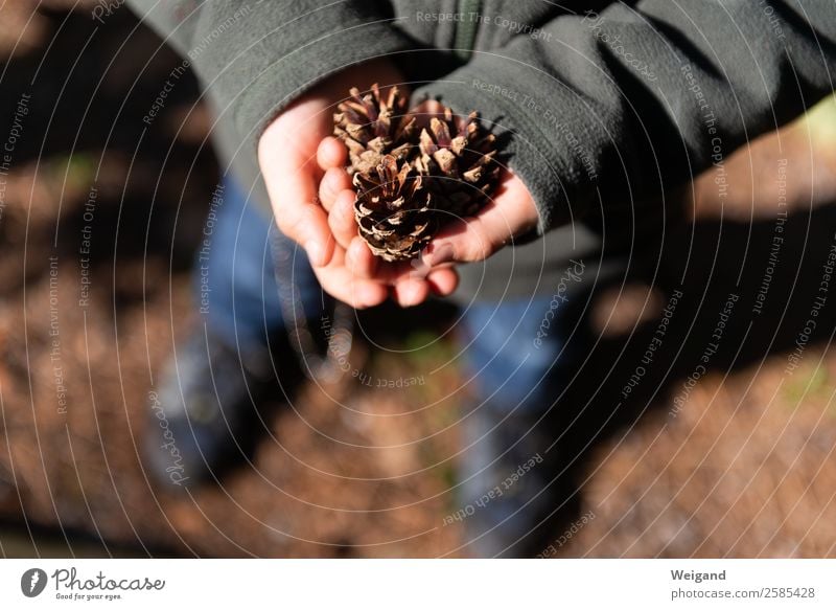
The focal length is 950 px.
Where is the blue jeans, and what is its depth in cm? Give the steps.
Pixel: (257, 308)
Edges: (198, 254), (552, 367)
Span in pixels = √((552 - 198)² + (367 - 254)²) = 372 px
Real span ≈ 31.4 cm
Distance = focal length · real span / span in pixels = 950 · 31.4 / 372 = 80.2 cm
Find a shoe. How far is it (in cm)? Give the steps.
Pixel: (206, 409)
Edges: (166, 484), (250, 346)
Span in pixels = √((250 - 166)² + (484 - 346)²) = 162 px
Real span ≈ 14.2 cm
Distance = focal length · real span / span in pixels = 950 · 14.2 / 162 = 83.3 cm
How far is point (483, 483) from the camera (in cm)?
82.2
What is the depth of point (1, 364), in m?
0.797
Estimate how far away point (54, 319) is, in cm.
81.0
